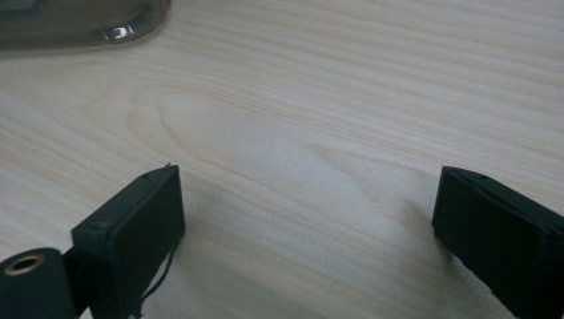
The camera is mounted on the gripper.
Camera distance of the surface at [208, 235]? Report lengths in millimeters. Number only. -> 103
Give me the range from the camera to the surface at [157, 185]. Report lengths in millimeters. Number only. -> 73
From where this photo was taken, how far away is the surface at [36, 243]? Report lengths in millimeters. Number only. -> 102
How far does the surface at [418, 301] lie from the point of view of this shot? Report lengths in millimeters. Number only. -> 92
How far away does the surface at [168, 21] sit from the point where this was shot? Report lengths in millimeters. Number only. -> 155
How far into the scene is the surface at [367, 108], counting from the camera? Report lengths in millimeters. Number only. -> 128
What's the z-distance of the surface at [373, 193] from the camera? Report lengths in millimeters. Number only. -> 110
